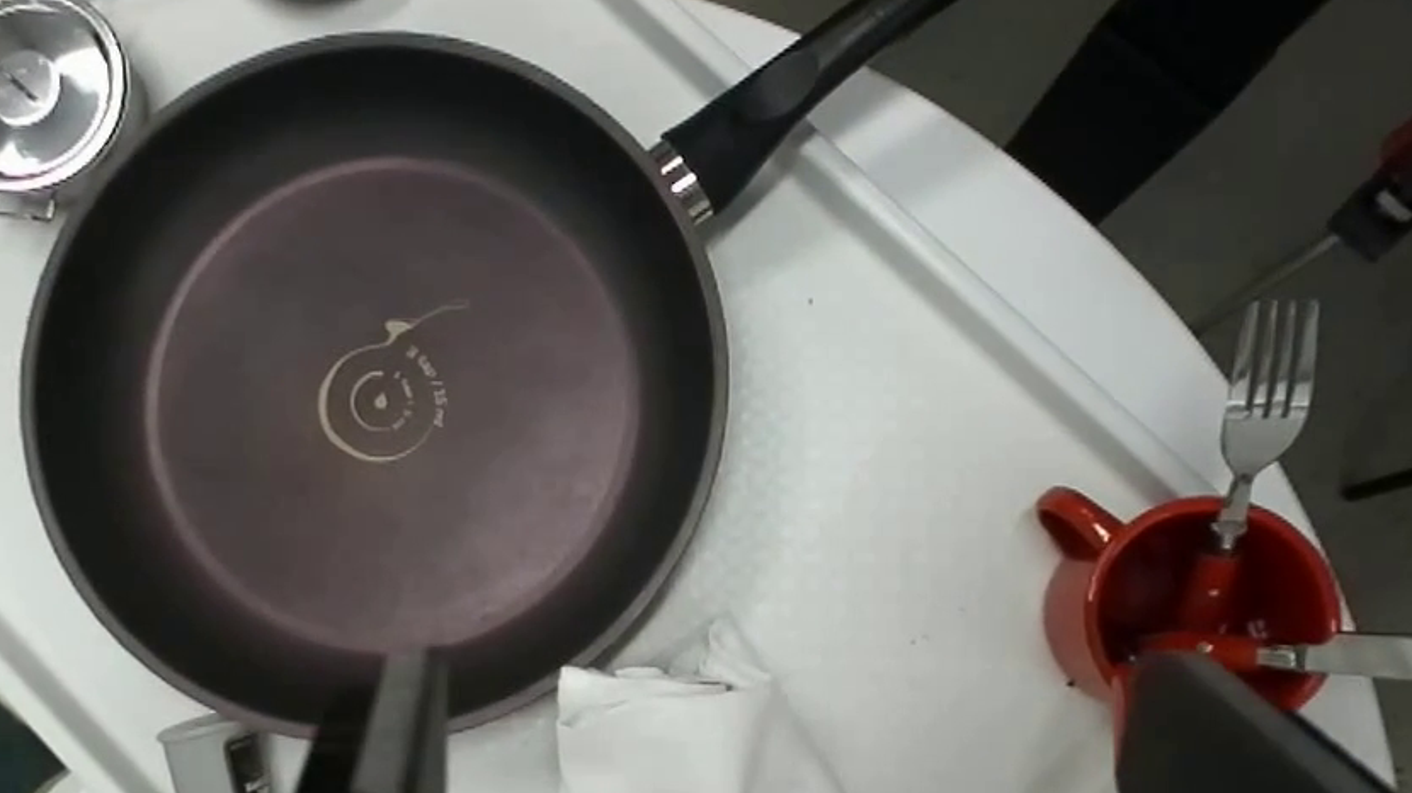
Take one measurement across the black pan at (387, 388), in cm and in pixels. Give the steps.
Real size ≈ 27.6 cm
Edge pixels: (216, 78), (725, 380)
Size in pixels = √((725 - 216)² + (380 - 78)²) = 592 px
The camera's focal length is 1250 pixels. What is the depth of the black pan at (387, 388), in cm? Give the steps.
Distance from the camera = focal length × real size / size in pixels = 1250 × 27.6 / 592 = 58.3 cm
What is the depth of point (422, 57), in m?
0.57
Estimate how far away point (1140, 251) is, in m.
1.29
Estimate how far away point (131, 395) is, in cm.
61.7
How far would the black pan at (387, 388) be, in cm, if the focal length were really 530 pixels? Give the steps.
Distance from the camera = focal length × real size / size in pixels = 530 × 27.6 / 592 = 24.7 cm
